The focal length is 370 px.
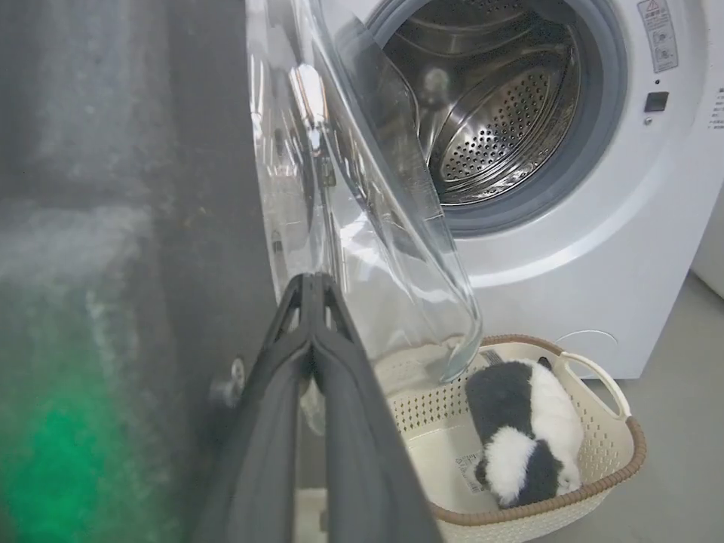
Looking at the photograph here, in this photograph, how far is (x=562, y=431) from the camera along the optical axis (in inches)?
19.62

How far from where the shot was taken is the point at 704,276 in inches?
35.04

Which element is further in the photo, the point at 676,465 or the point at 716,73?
the point at 676,465

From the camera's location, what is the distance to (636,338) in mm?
618

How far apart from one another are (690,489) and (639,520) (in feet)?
0.32

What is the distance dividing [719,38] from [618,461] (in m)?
0.48

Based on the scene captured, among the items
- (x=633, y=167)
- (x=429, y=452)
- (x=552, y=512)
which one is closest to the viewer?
(x=552, y=512)

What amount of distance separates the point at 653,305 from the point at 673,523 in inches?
11.43

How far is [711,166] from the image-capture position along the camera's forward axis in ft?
1.52

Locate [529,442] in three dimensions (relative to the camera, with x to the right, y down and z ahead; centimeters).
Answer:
(20.7, 21.3, 48.4)

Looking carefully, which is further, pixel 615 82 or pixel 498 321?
pixel 498 321

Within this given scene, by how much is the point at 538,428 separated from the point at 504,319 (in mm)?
168

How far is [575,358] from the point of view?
0.55 metres

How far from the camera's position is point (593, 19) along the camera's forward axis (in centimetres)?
40.4

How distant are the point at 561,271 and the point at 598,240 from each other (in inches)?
2.40

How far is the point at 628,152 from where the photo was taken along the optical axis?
480 millimetres

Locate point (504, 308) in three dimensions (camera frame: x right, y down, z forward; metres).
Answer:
(0.216, 0.058, 0.596)

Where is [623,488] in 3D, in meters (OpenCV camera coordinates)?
(0.366, 0.305, 0.546)

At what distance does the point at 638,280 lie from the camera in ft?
1.83

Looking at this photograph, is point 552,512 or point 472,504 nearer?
point 552,512

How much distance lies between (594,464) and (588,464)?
1.1 centimetres

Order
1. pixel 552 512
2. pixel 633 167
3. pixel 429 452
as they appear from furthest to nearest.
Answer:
1. pixel 429 452
2. pixel 633 167
3. pixel 552 512

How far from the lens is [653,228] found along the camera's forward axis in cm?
51.3
